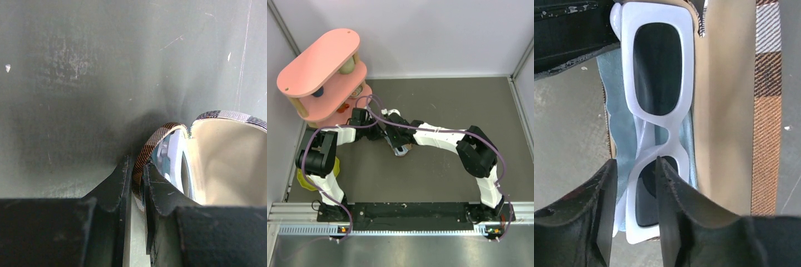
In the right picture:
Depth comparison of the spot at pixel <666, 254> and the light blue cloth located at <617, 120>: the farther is the light blue cloth located at <617, 120>.
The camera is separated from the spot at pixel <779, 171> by 18.8cm.
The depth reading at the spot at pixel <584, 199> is 8.5cm.
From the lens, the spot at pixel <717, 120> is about 14.7cm away.
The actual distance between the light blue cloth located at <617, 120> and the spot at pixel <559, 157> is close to 7.3cm.
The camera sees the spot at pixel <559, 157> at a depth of 18.9cm.
